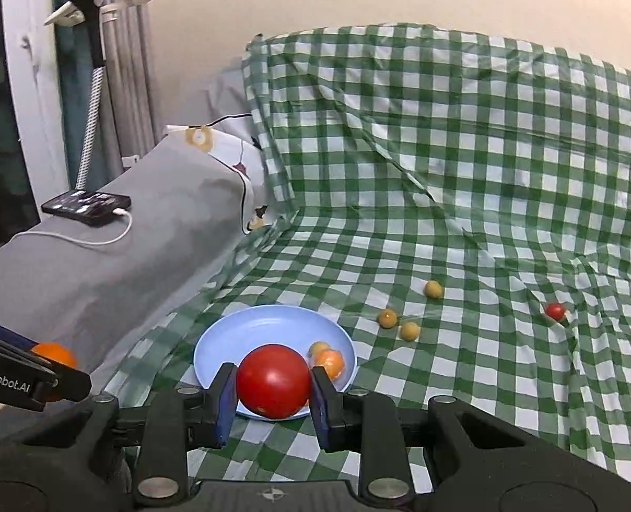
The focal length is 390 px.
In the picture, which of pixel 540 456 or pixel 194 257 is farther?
pixel 194 257

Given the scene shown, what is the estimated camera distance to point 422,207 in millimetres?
749

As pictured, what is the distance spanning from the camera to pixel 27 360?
13.0 centimetres

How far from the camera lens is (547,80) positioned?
0.630 meters

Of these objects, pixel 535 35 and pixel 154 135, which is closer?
pixel 535 35

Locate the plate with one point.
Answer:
[246, 337]

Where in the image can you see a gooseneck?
[93,111]

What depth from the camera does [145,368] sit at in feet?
1.382

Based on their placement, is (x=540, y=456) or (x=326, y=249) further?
(x=326, y=249)

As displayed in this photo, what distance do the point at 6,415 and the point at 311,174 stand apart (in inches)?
27.57

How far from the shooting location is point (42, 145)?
0.979 metres

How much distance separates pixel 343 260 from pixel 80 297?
0.446 m

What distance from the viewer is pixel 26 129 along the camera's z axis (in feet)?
3.033

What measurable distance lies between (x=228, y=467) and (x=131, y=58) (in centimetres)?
111.0

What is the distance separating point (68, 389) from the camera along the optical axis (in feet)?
0.554

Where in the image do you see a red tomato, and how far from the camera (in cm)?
(273,380), 12.5 cm

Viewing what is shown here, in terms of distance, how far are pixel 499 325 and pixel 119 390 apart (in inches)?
20.86

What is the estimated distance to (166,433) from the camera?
70mm

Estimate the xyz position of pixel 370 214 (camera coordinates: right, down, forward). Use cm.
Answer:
(11.3, -8.4, 79.4)

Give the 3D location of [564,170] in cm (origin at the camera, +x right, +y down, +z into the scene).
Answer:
(51.0, -17.9, 66.6)
